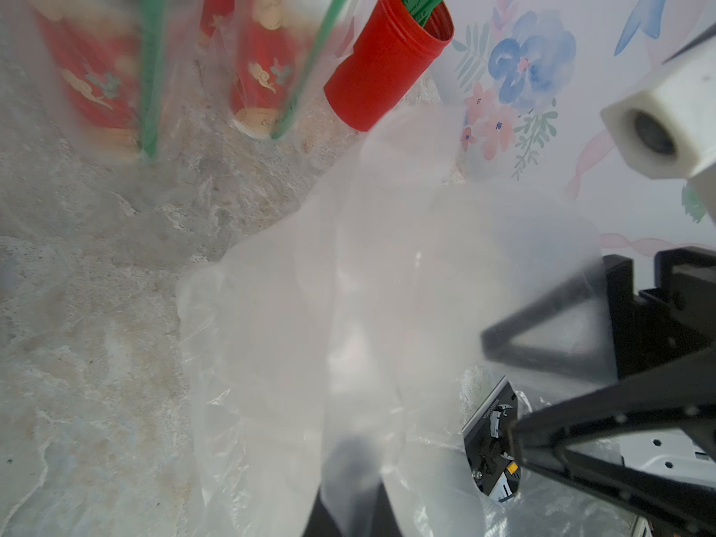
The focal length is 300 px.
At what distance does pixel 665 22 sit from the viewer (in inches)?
17.04

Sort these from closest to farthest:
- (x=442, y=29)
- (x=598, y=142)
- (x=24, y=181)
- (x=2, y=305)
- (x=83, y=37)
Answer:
(x=83, y=37) → (x=2, y=305) → (x=24, y=181) → (x=442, y=29) → (x=598, y=142)

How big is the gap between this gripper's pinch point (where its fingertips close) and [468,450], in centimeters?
39.5

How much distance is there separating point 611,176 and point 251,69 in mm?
582

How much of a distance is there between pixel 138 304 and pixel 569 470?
0.981ft

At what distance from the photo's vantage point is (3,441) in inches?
7.53

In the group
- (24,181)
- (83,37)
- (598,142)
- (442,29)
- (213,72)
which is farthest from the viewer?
(598,142)

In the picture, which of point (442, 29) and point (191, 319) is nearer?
point (191, 319)

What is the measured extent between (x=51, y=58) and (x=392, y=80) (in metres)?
0.33

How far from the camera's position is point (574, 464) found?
9.8 cm

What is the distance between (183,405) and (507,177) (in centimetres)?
66.9

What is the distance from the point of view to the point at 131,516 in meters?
0.21

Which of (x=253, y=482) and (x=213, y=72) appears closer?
(x=253, y=482)

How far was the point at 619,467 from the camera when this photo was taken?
0.10 meters

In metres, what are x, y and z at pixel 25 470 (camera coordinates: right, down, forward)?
(-0.218, 0.124, 0.193)

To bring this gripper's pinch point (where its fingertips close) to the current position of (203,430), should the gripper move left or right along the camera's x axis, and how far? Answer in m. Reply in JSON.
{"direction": "left", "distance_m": 0.130}

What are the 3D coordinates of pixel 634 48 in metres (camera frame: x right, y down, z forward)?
(0.417, -0.311, 0.460)

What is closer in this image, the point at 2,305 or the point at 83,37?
the point at 83,37

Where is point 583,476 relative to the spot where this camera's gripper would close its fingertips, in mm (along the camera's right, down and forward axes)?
(75, 13, 4)

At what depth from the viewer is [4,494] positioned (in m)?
0.18

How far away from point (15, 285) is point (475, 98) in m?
0.74

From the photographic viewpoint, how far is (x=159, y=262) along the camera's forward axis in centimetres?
26.8

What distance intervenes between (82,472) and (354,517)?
25.5cm

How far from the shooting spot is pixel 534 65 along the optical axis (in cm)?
55.4

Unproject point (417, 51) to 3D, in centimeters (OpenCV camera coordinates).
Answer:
(6.9, -23.8, 35.5)

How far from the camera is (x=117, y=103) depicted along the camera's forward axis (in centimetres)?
20.5

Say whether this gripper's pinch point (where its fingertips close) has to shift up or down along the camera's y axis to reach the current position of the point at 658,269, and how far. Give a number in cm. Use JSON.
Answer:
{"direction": "up", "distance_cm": 5.1}
